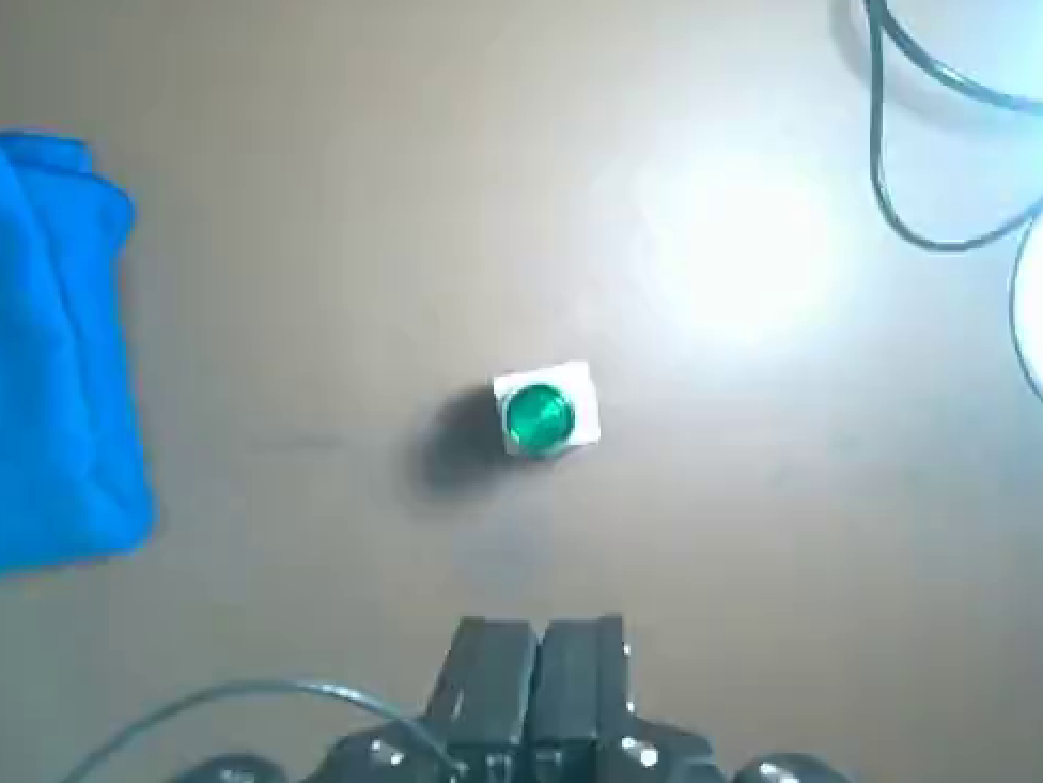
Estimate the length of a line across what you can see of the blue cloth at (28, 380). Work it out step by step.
True size ≈ 17.9 cm
Edge pixels: (28, 133), (28, 567)
Size in the image = 567 - 133 = 434 px
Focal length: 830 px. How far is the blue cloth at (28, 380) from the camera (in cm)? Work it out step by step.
Depth = focal length · true size / size in the image = 830 · 17.9 / 434 = 34.2 cm
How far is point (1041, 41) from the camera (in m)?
0.34
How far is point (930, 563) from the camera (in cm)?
36.6
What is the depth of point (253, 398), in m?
0.36
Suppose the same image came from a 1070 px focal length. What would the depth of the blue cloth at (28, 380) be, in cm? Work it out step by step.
Depth = focal length · true size / size in the image = 1070 · 17.9 / 434 = 44.1 cm
